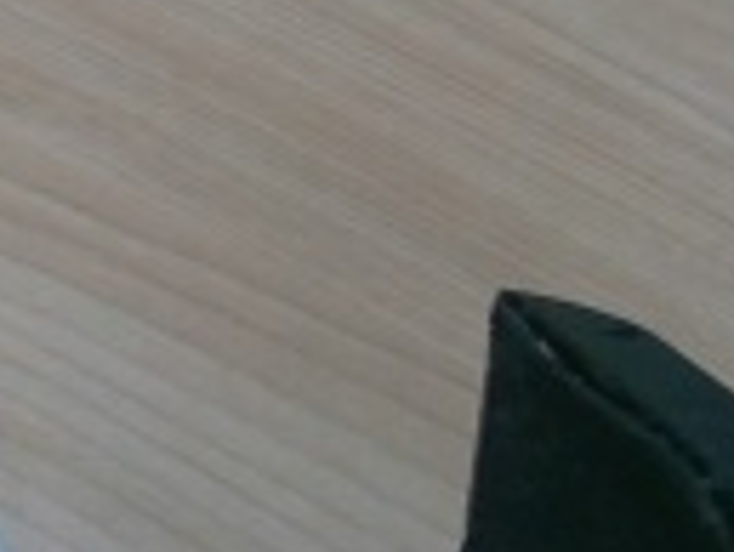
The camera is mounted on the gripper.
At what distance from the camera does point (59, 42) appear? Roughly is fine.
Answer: 23 centimetres
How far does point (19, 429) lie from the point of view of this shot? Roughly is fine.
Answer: 18 centimetres
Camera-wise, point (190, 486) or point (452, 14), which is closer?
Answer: point (190, 486)
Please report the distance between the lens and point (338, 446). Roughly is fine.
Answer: 20 centimetres
